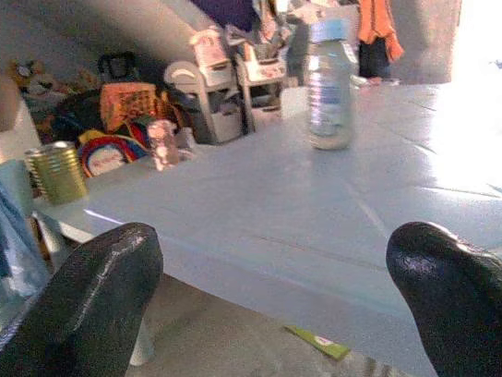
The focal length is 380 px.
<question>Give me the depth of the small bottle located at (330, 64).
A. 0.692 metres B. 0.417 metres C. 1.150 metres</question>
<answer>B</answer>
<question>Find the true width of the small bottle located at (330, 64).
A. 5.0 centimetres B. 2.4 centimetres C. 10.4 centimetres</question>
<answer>A</answer>
